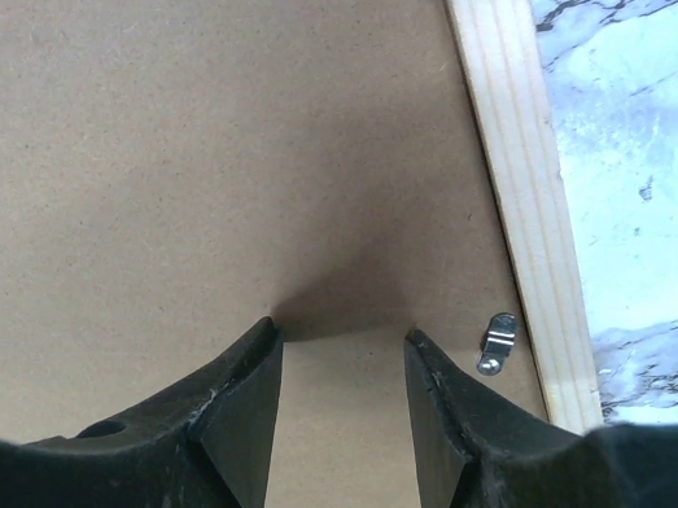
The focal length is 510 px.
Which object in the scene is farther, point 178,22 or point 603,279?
point 603,279

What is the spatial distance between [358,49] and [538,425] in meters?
0.089

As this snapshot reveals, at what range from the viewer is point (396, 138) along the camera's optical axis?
12.6 cm

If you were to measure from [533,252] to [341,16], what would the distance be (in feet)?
0.248

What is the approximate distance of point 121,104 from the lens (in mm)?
131

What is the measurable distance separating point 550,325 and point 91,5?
143 millimetres

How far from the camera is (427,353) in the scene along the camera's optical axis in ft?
0.391

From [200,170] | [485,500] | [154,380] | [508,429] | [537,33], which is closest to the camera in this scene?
[485,500]

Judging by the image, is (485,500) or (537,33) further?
(537,33)

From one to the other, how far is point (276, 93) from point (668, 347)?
13.7cm

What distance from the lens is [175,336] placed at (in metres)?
0.162

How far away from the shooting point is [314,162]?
0.132 m

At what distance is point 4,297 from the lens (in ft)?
0.538

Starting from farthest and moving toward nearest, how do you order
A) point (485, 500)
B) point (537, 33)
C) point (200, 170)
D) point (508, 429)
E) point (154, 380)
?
point (154, 380), point (200, 170), point (537, 33), point (508, 429), point (485, 500)

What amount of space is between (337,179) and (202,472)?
3.15 inches

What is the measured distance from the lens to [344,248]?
0.141 meters

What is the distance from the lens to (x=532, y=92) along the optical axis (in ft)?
0.380

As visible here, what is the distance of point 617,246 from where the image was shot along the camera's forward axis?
13.6 cm

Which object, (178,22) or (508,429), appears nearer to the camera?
(508,429)

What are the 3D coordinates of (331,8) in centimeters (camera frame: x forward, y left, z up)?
(11.5, 0.2, 5.5)

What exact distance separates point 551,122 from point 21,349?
17.6 cm

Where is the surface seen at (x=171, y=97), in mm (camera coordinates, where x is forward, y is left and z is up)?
(129, 41, 38)

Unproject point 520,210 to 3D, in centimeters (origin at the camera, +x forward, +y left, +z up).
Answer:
(12.9, -4.7, 1.1)
